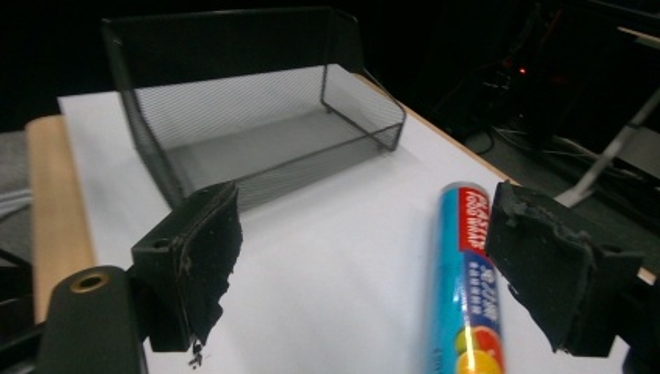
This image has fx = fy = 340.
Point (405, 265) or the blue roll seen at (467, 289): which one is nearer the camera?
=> the blue roll seen at (467, 289)
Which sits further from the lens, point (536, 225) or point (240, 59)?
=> point (240, 59)
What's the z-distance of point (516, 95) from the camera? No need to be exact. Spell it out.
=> seventy-six inches
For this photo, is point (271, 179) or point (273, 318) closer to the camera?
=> point (273, 318)
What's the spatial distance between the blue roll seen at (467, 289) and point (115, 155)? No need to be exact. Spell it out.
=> seventeen inches
